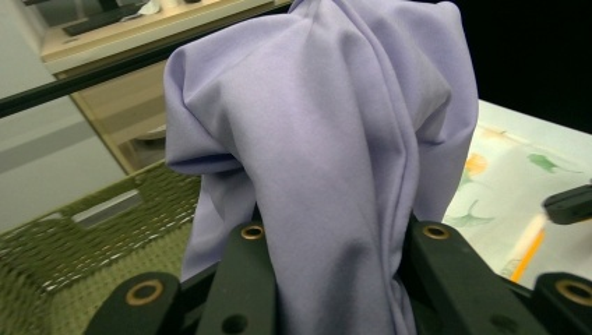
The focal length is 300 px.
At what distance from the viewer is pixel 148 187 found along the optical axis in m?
0.406

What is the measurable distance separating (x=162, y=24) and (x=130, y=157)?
0.705 meters

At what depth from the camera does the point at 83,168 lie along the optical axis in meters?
1.272

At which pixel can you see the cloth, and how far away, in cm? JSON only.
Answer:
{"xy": [328, 140], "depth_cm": 6.8}

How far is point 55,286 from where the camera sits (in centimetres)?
40.1

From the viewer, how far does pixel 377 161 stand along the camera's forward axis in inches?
3.08

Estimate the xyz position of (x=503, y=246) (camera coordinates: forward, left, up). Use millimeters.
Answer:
(347, -239, -91)

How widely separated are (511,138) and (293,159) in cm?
53.8

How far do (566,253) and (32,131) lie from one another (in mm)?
1535

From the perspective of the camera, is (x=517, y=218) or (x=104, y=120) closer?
(x=517, y=218)

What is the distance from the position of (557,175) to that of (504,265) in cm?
17.9

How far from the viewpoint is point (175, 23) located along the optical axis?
1118 mm

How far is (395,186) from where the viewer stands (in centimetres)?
7.6

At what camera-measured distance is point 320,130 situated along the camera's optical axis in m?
0.069

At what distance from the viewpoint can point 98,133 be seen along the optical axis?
1.253 metres

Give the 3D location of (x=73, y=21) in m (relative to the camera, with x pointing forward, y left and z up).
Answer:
(1.287, 0.956, 0.626)

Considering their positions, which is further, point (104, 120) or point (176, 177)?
point (104, 120)
